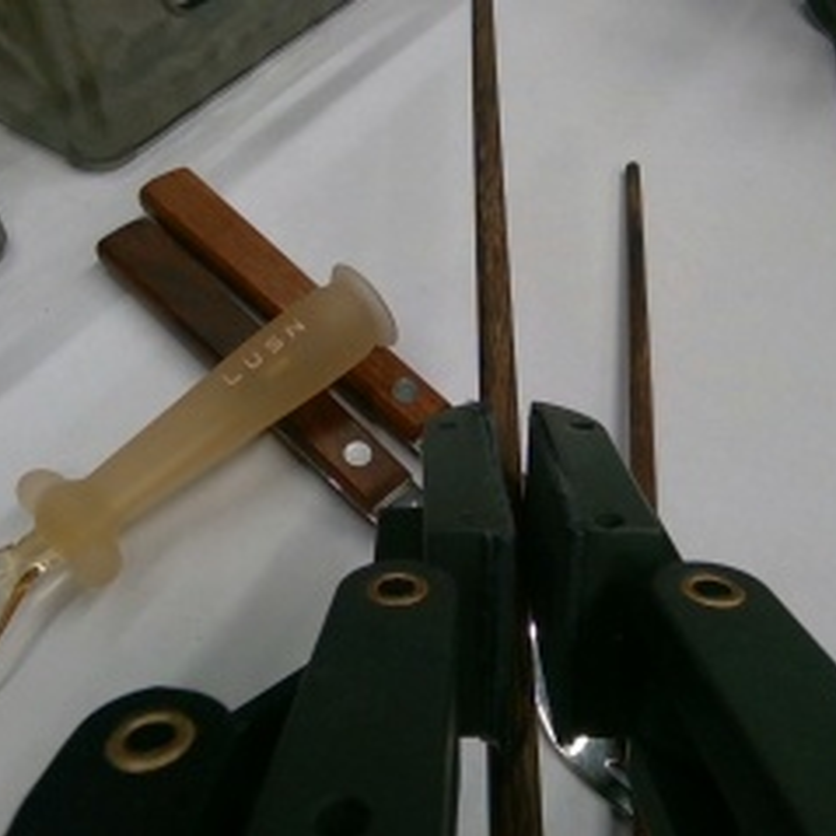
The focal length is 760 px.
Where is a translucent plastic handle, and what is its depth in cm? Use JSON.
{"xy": [334, 323], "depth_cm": 15.5}
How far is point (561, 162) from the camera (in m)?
0.238
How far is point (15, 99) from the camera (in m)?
0.201
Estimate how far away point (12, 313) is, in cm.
18.0
